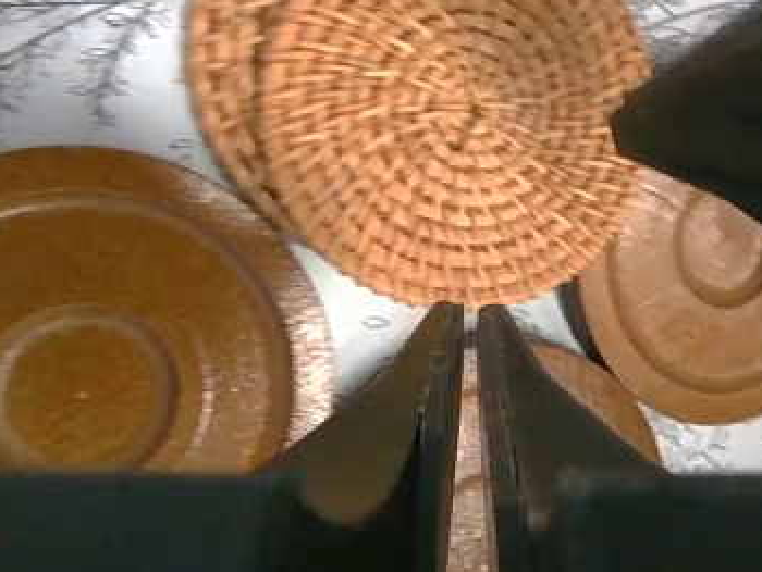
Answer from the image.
**lateral delta fingertips to the woven coaster @ (449, 64)
Use cm.**
0.5 cm left

**How much farther forward along the approach axis is the woven coaster @ (449, 64) than the fingertips?
A: 7.5 cm
B: 3.9 cm**
A: 7.5 cm

